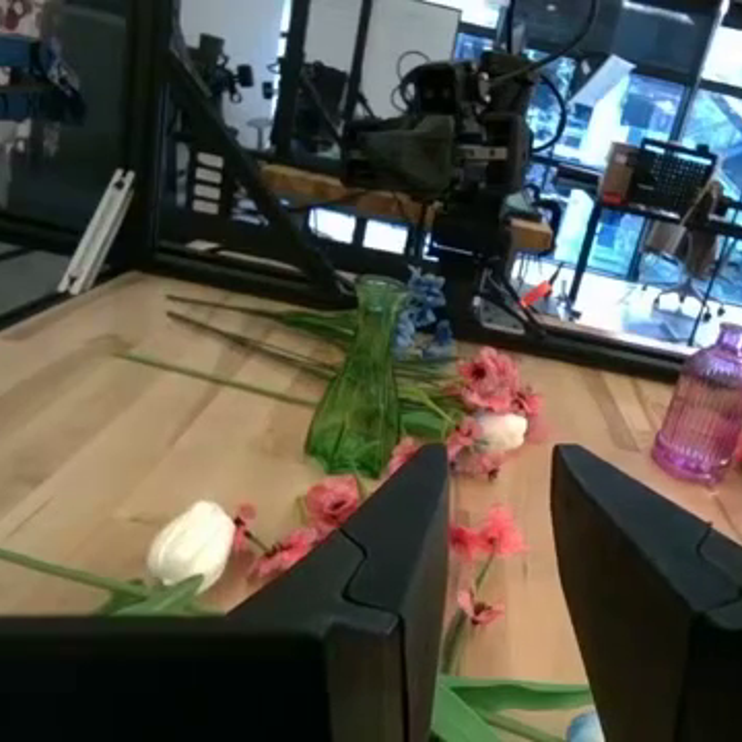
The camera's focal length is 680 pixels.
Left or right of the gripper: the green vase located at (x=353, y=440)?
Left.
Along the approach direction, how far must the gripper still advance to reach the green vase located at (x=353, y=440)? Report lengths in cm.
About 35.9 cm.
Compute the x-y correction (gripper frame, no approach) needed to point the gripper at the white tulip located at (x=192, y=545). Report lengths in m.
0.135 m left, then 0.128 m down.
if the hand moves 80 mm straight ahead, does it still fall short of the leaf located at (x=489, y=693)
Yes.
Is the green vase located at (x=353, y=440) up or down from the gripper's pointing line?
Down.
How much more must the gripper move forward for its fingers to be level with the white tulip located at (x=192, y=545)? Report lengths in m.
About 0.168 m.
